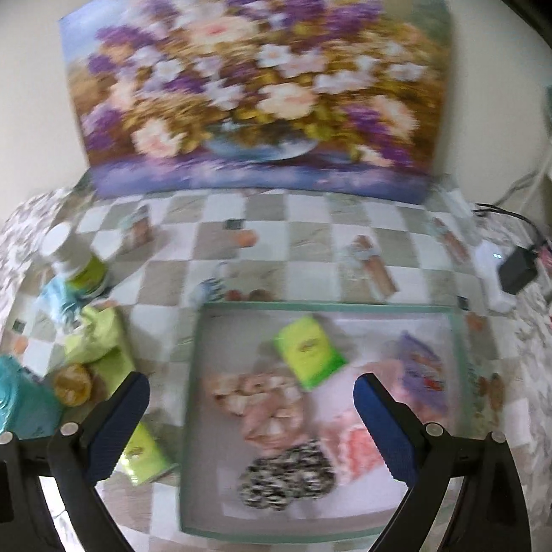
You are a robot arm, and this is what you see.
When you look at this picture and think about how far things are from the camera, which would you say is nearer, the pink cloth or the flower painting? The pink cloth
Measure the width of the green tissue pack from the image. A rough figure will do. About 5cm
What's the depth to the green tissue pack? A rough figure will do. About 23cm
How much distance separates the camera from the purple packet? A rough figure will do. About 19cm
